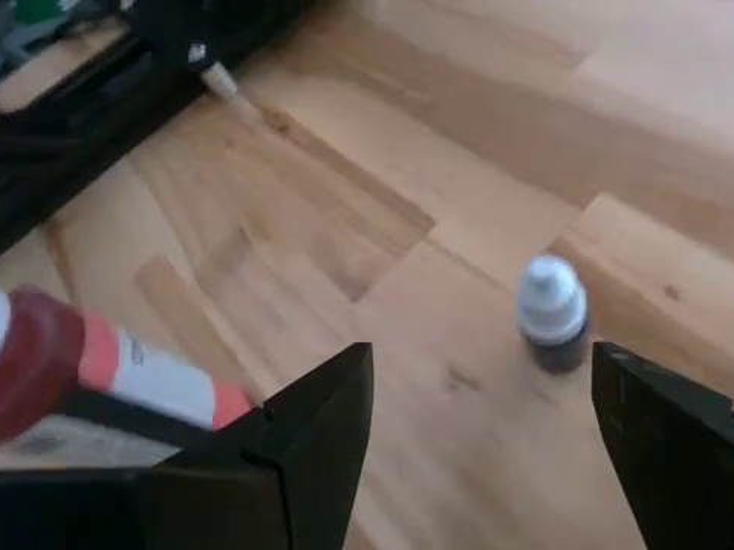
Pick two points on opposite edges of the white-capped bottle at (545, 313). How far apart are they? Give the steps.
Physical size ~ 1.7 cm
Edge pixels: (517, 315), (586, 312)
Size in pixels = sqrt((586 - 517)**2 + (315 - 312)**2) = 69 px
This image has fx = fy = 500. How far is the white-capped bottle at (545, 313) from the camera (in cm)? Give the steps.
Depth = focal length * physical size / size in pixels = 500 * 1.7 / 69 = 12.3 cm
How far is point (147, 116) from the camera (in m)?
0.26
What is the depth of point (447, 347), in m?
0.16
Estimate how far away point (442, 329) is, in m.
0.16
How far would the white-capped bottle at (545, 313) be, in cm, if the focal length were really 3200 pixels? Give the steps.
Depth = focal length * physical size / size in pixels = 3200 * 1.7 / 69 = 78.8 cm
